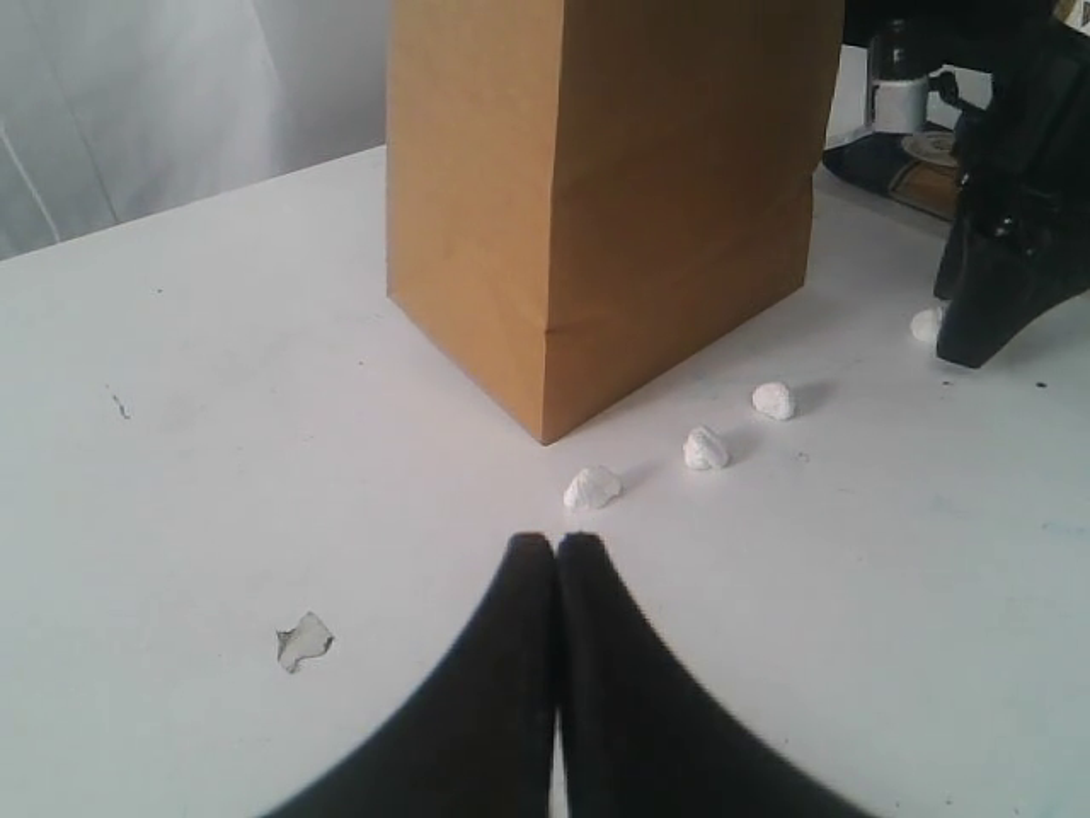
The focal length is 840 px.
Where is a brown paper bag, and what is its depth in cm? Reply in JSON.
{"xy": [603, 161], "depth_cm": 32.0}
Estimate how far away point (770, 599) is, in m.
0.32
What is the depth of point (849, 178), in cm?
61.2
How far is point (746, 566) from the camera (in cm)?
33.0
